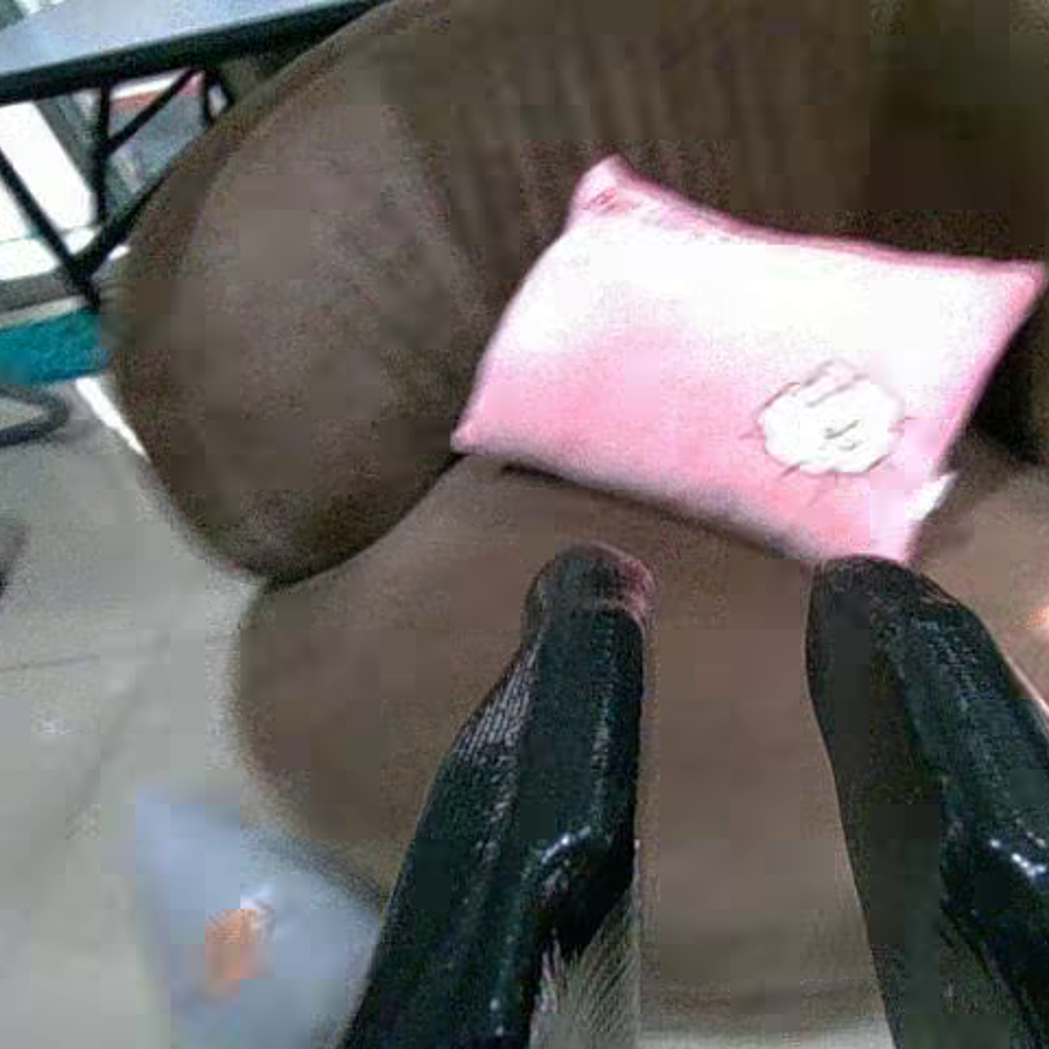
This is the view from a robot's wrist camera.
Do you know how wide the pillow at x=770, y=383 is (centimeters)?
22.6
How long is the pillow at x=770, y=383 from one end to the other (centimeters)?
35.9
